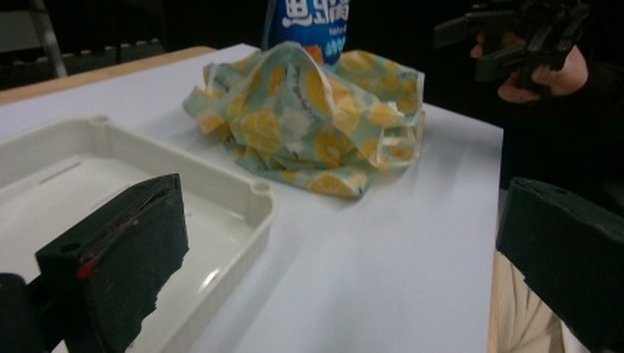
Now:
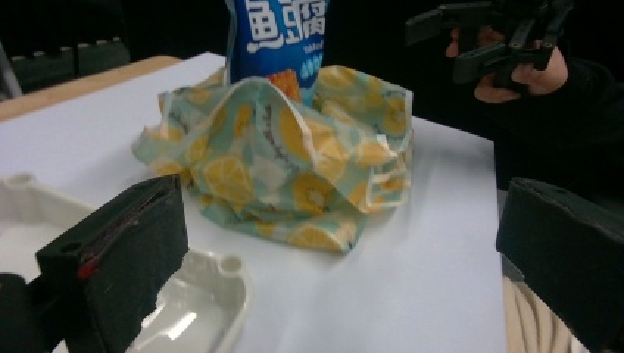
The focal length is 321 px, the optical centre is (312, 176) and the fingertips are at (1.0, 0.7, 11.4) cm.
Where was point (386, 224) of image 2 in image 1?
[394, 183]
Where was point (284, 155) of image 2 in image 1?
[309, 107]
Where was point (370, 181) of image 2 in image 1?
[380, 140]
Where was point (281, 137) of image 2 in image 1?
[307, 93]
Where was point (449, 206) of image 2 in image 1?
[453, 177]
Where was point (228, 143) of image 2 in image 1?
[263, 100]
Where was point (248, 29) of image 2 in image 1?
[284, 7]
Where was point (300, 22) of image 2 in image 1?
[327, 7]
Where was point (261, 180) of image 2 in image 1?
[288, 127]
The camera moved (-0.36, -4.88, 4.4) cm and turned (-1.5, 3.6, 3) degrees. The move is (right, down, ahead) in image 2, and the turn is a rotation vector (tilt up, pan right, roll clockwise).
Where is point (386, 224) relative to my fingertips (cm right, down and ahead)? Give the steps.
In image 1: (394, 183)
Lens distortion: small
Corrected for the turn = (394, 183) rotated by (1.5, -3.6, -3) degrees = (373, 171)
Disparity in y = 171 - 224 = -53 px
Pixels from centre = 171 - 176 = -5 px
Depth = (focal length * move down - pixels from centre * move ahead) / disparity = (321 * (-4.88) - (-5) * 4.4) / (-53) = (-1566.48 - (-22)) / (-53) = -1544.48 / (-53) = 29.1 cm
Right of the camera = (x - centre x) * depth / focal length = (386 - 312) * 29.1 / 321 = 6.7 cm
Down from the camera = (y - centre y) * depth / focal length = (224 - 176) * 29.1 / 321 = 4.4 cm
Offset = (right, down, depth) - fingertips = (6.7, 4.4, 29.1) - (1.0, 0.7, 11.4) = (5.7, 3.7, 17.7) cm
Between the fingers? no
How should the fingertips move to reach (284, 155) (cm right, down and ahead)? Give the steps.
In image 1: (309, 107)
Lens distortion: small
Corrected for the turn = (309, 107) rotated by (1.5, -3.6, -3) degrees = (285, 99)
Disparity in y = 99 - 155 = -56 px
Pixels from centre = 99 - 176 = -77 px
Depth = (focal length * move down - pixels from centre * move ahead) / disparity = (321 * (-4.88) - (-77) * 4.4) / (-56) = (-1566.48 - (-338.8)) / (-56) = -1227.68 / (-56) = 21.9 cm
Right of the camera = (x - centre x) * depth / focal length = (284 - 312) * 21.9 / 321 = -1.9 cm
Down from the camera = (y - centre y) * depth / focal length = (155 - 176) * 21.9 / 321 = -1.4 cm
Offset = (right, down, depth) - fingertips = (-1.9, -1.4, 21.9) - (1.0, 0.7, 11.4) = (-2.9, -2.1, 10.5) cm
Between the fingers? no
